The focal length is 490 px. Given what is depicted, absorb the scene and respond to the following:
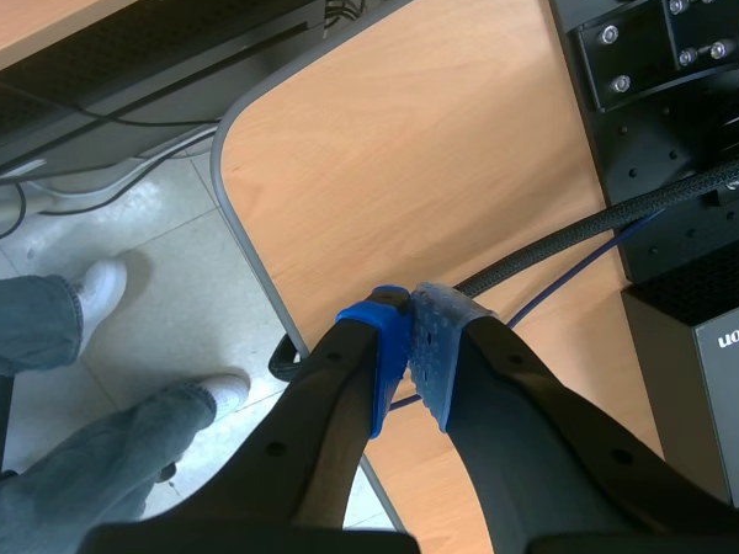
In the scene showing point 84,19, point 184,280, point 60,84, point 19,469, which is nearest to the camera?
point 84,19

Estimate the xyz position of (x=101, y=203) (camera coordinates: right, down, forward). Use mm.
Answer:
(-548, -150, 984)

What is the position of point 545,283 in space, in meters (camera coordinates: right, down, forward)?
(0.129, 0.005, 0.355)

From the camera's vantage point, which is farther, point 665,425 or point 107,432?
point 107,432

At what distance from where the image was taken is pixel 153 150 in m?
0.96

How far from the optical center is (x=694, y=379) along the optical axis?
1.023 ft

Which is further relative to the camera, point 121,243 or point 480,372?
point 121,243

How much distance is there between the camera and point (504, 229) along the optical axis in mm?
340

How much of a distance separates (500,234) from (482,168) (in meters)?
0.05

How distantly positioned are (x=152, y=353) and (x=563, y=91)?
1024 mm

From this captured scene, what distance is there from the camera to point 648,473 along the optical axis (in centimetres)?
6.3

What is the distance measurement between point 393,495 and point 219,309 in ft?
2.52

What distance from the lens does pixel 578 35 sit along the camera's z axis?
0.980 feet

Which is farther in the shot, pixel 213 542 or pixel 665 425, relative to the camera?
pixel 665 425

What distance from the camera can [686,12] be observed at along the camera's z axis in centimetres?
28.8

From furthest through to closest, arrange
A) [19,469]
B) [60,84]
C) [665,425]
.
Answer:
1. [19,469]
2. [60,84]
3. [665,425]

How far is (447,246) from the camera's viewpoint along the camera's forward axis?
34.0 centimetres

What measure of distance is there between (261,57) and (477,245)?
0.39 metres

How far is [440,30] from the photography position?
0.989ft

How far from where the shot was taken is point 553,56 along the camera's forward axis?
1.024 feet

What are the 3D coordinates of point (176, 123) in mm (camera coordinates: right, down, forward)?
(-264, -210, 663)

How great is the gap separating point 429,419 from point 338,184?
0.19 m

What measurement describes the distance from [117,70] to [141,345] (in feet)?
2.54
